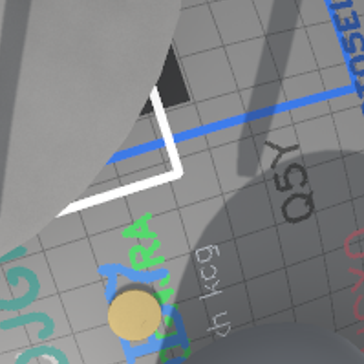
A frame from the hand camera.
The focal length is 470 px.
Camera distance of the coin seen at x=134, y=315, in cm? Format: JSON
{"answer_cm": 16.3}

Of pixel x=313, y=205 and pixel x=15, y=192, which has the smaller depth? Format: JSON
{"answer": "pixel x=15, y=192"}

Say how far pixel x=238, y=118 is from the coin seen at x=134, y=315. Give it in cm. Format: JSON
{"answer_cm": 8.0}

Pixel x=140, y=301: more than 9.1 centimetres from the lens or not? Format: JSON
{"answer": true}

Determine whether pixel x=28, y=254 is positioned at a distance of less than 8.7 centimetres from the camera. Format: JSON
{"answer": false}

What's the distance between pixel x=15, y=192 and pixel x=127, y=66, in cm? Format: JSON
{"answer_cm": 5.4}

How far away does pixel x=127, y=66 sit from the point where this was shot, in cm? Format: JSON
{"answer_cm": 14.5}

